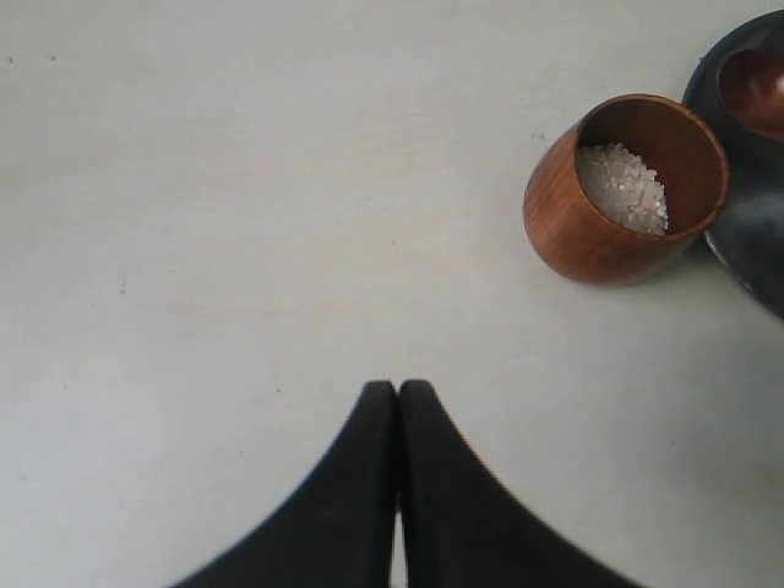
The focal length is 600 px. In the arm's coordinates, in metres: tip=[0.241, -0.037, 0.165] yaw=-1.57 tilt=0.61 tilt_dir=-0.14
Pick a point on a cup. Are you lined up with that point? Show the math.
Cup: at (592, 250)
Going straight down, the gripper lands at: (355, 423)
Gap right in the picture ~ 0.096 m
Gap up in the picture ~ 0.072 m
Picture right, in the arm's axes = (cos(yaw), sin(yaw)) = (cos(-1.57), sin(-1.57)) = (0.001, -1.000)
Picture up, in the arm's axes = (-sin(yaw), cos(yaw)) = (1.000, 0.001)
Move = gap right * picture right + gap up * picture up = 0.096 * (0.001, -1.000) + 0.072 * (1.000, 0.001) = (0.072, -0.096) m
New position = tip + move = (0.241, -0.037) + (0.072, -0.096) = (0.313, -0.133) m
Distance to move = sqrt(0.072**2 + (-0.096)**2) = 0.120 m
Lined up (within 0.02 m)? 0.120 >= 0.02, so no
